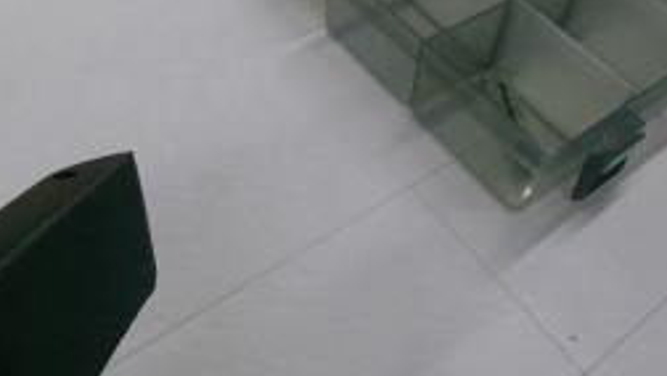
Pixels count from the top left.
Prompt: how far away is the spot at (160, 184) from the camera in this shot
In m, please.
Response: 0.22 m

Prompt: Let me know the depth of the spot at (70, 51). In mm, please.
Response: 262 mm

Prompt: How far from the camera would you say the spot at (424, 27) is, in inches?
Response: 11 in

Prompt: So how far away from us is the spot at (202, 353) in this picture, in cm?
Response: 19 cm

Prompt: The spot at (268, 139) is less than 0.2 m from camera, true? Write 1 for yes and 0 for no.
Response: 0

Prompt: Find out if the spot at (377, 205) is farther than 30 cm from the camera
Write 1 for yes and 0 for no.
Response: 0

